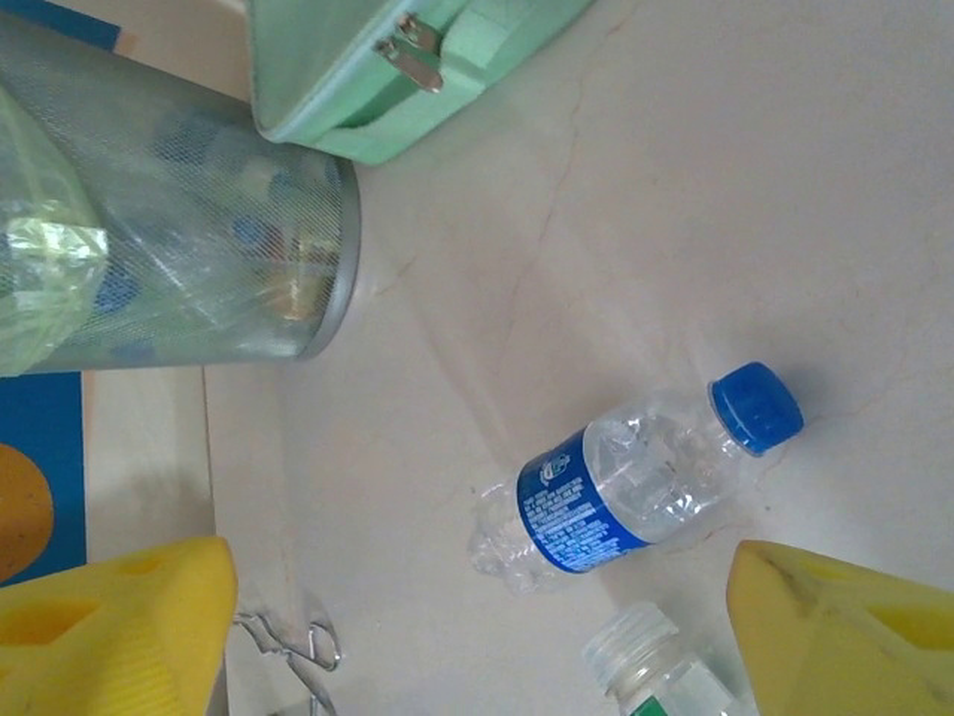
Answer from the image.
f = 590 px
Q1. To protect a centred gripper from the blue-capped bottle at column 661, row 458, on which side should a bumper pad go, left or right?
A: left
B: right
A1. B: right

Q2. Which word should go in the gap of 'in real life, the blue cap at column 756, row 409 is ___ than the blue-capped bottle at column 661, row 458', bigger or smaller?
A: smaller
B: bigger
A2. A: smaller

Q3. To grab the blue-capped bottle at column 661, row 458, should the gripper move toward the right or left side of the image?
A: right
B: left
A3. A: right

